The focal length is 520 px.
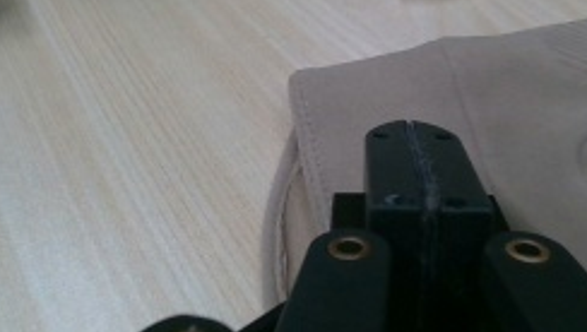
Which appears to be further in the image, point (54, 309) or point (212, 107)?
point (212, 107)

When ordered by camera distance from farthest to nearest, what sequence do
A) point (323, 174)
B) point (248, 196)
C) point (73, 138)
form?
point (73, 138) > point (248, 196) > point (323, 174)

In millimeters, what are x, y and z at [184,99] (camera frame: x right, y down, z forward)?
(-34, -21, 168)

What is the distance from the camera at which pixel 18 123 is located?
17.6 centimetres

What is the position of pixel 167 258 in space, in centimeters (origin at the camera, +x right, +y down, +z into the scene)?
(-3.3, 2.4, 14.5)

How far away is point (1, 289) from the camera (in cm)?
15.0

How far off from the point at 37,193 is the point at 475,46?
0.448ft

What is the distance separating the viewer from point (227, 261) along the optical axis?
141mm

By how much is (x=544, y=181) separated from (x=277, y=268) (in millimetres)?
67

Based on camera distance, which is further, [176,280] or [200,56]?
[200,56]

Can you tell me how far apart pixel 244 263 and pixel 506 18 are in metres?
0.11

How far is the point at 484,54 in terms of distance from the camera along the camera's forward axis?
0.489ft

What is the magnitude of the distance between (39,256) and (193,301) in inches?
1.85

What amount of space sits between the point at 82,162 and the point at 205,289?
58 mm

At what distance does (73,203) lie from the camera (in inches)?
6.23

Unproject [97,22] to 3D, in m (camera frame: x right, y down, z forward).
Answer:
(-0.069, -0.051, 0.192)

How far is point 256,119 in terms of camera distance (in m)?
0.16

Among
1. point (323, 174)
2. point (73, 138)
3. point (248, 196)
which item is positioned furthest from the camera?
point (73, 138)

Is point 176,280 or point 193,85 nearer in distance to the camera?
point 176,280

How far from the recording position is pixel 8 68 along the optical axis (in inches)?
7.44

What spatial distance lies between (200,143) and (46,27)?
8.3cm

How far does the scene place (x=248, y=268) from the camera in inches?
5.44

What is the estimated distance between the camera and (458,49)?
0.500 feet
